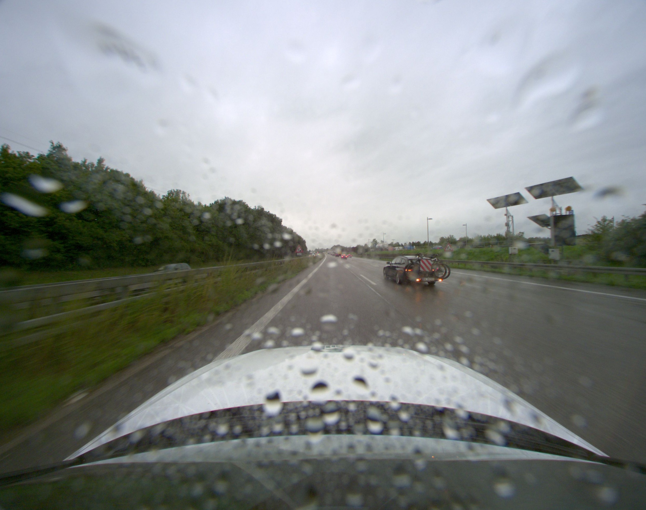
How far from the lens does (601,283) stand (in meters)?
11.5

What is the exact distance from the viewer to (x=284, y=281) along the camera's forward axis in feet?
47.9

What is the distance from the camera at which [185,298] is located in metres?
6.20

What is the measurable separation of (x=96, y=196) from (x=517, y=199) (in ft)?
146

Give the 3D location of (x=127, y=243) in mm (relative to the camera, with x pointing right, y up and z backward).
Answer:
(-26150, 1319, -31651)

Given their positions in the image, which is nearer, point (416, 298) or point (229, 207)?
point (416, 298)

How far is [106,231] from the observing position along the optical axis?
98.3ft

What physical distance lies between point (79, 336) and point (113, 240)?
1358 inches

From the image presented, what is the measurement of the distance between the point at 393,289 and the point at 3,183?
35975 millimetres

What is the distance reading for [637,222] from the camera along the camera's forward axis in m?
13.5

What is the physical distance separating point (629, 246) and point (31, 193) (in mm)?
48472

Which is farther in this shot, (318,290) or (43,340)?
(318,290)

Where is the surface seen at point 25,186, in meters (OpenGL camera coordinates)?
(-27.40, 6.01, -21.95)

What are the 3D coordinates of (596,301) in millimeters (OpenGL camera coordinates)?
(8183, -1430, -7352)

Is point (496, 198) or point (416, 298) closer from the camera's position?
point (416, 298)

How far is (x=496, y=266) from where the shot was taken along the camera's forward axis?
66.4 ft

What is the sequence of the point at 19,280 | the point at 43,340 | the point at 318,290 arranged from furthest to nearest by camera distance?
the point at 19,280 > the point at 318,290 > the point at 43,340

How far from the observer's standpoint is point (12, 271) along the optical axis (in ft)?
68.4

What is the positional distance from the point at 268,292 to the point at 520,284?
38.9 ft

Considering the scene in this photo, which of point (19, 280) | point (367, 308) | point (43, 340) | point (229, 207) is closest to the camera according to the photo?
point (43, 340)

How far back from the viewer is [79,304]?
320 cm

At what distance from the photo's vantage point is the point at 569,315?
5.65m

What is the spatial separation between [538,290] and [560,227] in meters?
10.5
